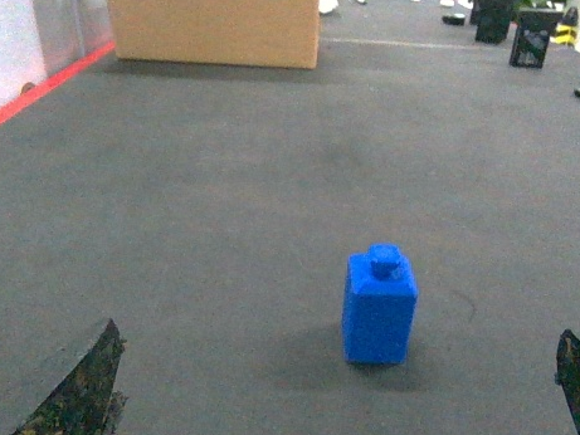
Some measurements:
Q1. I'd like to know how much farther the spot at pixel (325, 239) is than the spot at pixel (211, 348) from where the camera is.
A1. 14.1 cm

Q2. I want to know how far the spot at pixel (94, 374) is from the spot at pixel (24, 420).
A2. 1.9 cm

Q3. hey which is further back, the spot at pixel (403, 200) or the spot at pixel (189, 132)
A3. the spot at pixel (189, 132)

Q4. From the camera, how far is the spot at pixel (94, 374)?
A4. 8.8 cm

